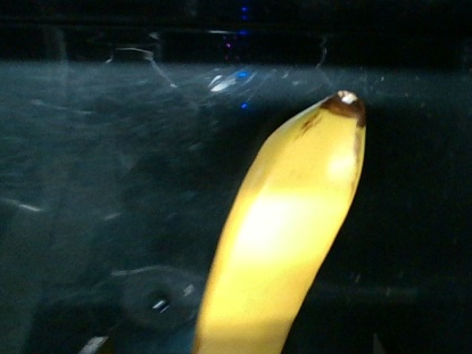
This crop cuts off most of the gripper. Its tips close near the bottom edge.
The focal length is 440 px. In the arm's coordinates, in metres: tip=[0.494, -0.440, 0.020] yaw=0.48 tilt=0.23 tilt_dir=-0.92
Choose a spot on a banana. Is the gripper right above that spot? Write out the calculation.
Banana: at (282, 241)
Where the gripper would land: (246, 344)
Gap right in the picture ≈ 0.014 m
Gap up in the picture ≈ 0.047 m
Picture right, in the arm's axes = (cos(yaw), sin(yaw)) = (cos(0.48), sin(0.48)) = (0.887, 0.462)
Picture up, in the arm's axes = (-sin(yaw), cos(yaw)) = (-0.462, 0.887)
Move = gap right × picture right + gap up × picture up = 0.014 × (0.887, 0.462) + 0.047 × (-0.462, 0.887) = (-0.009, 0.048) m
Goal = tip + move = (0.494, -0.440) + (-0.009, 0.048) = (0.485, -0.392) m
Length of the move = √((-0.009)² + 0.048²) = 0.049 m
Lined up (within 0.02 m)? 0.049 ≥ 0.02, so no
